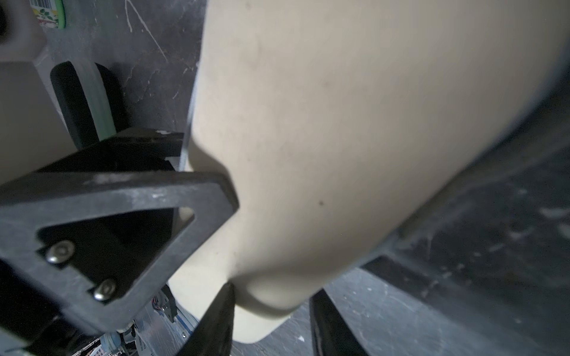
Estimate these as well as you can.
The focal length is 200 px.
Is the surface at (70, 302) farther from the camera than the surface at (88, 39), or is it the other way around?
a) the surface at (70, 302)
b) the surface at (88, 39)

b

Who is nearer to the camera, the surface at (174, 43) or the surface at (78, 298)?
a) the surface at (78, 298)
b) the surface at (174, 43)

a

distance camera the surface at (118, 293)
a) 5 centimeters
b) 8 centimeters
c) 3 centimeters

b

